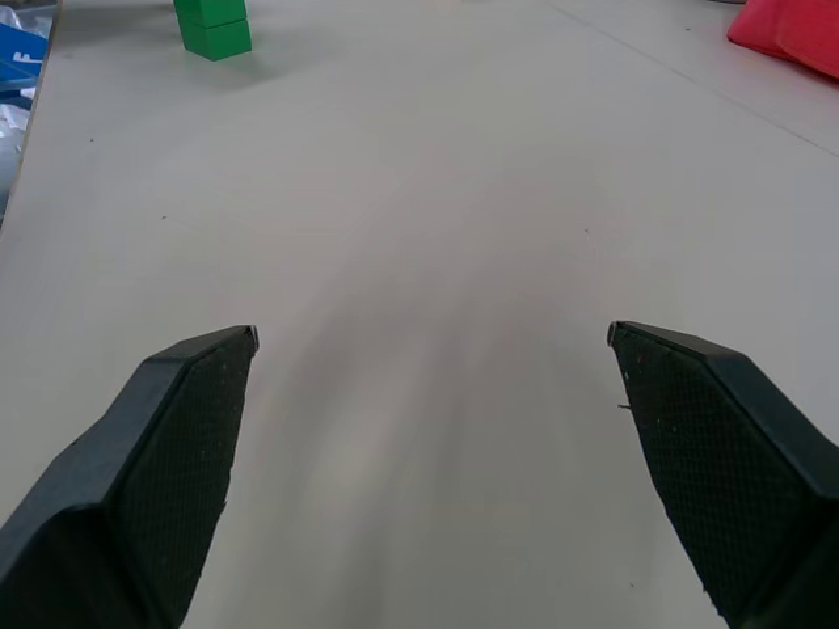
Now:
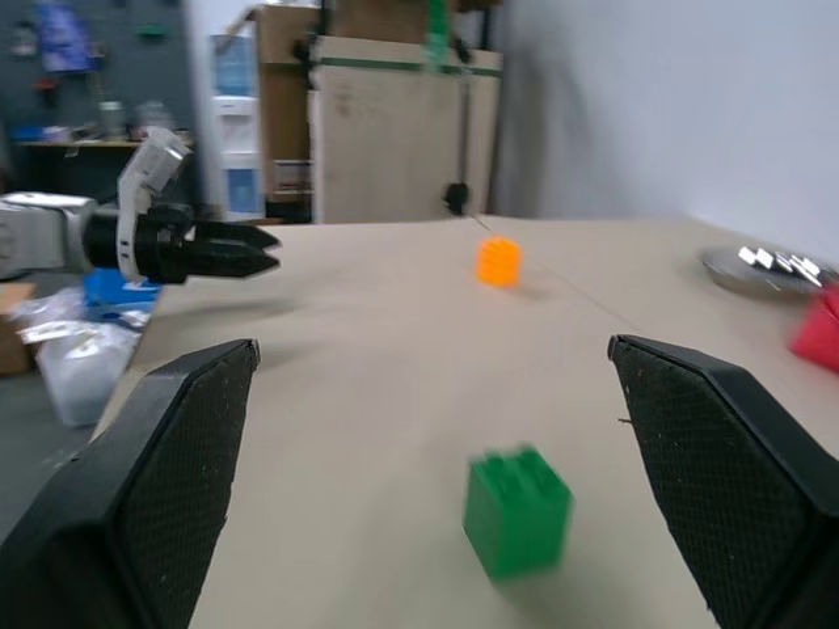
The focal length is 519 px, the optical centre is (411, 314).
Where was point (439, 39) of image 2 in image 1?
out of view
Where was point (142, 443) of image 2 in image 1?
on the gripper
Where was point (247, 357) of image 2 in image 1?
on the gripper
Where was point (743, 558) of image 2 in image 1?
on the gripper
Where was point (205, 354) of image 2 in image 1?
on the gripper
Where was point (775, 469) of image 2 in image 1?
on the gripper
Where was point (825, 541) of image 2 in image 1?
on the gripper
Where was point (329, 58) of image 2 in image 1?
out of view
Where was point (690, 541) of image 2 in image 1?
on the gripper
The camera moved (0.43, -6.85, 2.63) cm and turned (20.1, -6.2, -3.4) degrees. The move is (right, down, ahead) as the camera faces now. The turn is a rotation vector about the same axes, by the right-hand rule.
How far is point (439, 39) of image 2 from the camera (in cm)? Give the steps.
Same point in image 1: out of view, so can't triangulate
Depth ~ 106.8 cm
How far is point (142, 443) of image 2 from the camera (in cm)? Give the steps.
Same point in image 1: it moves with the camera, so can't triangulate
Depth ~ 6.3 cm
